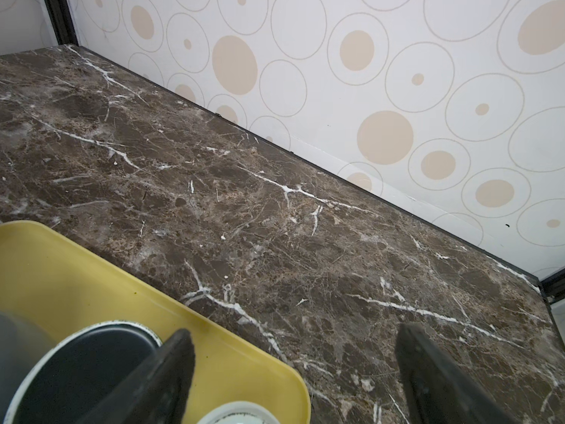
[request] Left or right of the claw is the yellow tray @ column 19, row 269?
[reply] Left
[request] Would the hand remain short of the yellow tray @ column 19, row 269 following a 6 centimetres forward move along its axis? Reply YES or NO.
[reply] YES
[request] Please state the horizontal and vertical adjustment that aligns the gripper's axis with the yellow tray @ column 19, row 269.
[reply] 28.5 centimetres left / 9.8 centimetres down
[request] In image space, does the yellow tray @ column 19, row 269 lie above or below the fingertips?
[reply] Above
